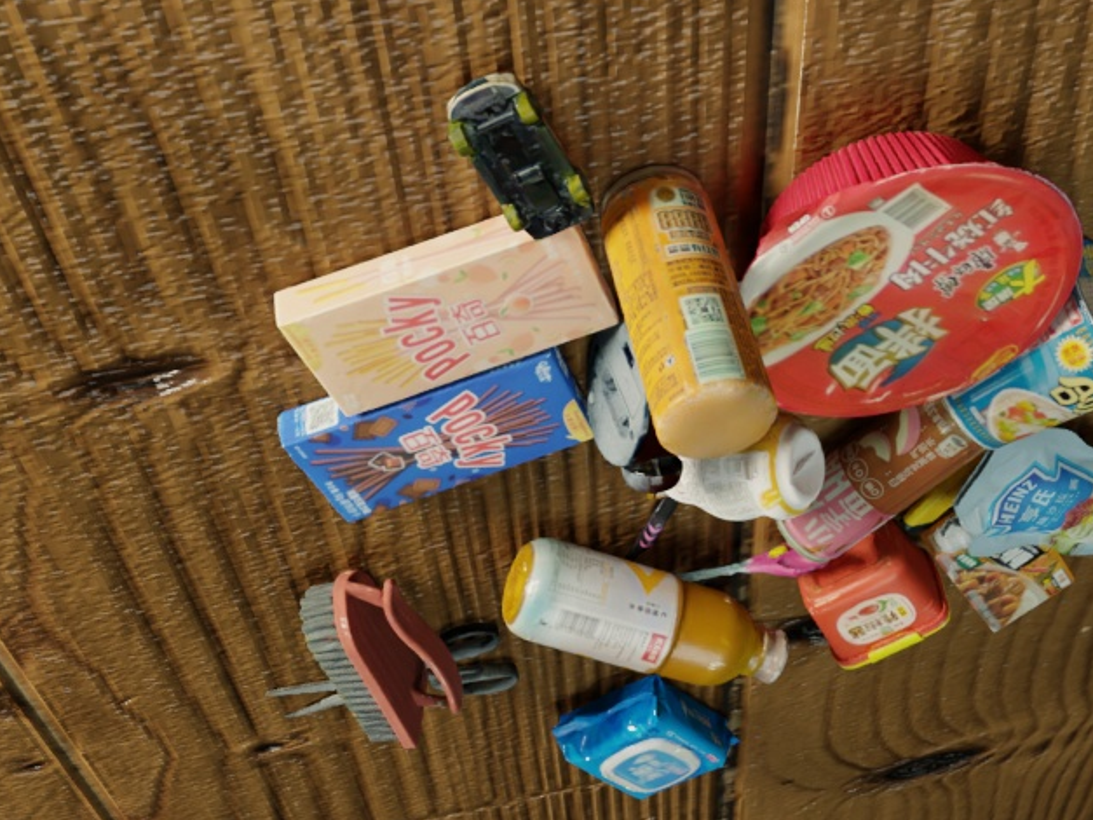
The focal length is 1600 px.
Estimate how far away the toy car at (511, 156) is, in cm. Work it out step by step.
Edge pixels: (468, 83), (561, 231)
True size parallel to the image plane ≈ 8.1 cm
Size in pixels = √((561 - 468)² + (231 - 83)²) = 175 px
Distance = focal length · true size / size in pixels = 1600 · 8.1 / 175 = 74.1 cm
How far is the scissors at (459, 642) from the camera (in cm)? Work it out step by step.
Edge pixels: (267, 694), (515, 664)
True size parallel to the image plane ≈ 17.7 cm
Size in pixels = √((515 - 267)² + (694 - 664)²) = 250 px
Distance = focal length · true size / size in pixels = 1600 · 17.7 / 250 = 113.3 cm
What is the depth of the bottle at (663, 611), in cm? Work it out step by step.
Edge pixels: (507, 578), (787, 661)
True size parallel to the image plane ≈ 19.2 cm
Size in pixels = √((787 - 507)² + (661 - 578)²) = 292 px
Distance = focal length · true size / size in pixels = 1600 · 19.2 / 292 = 105.2 cm
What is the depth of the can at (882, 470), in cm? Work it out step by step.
Edge pixels: (784, 539), (956, 418)
True size parallel to the image plane ≈ 13.4 cm
Size in pixels = √((956 - 784)² + (539 - 418)²) = 210 px
Distance = focal length · true size / size in pixels = 1600 · 13.4 / 210 = 102.1 cm
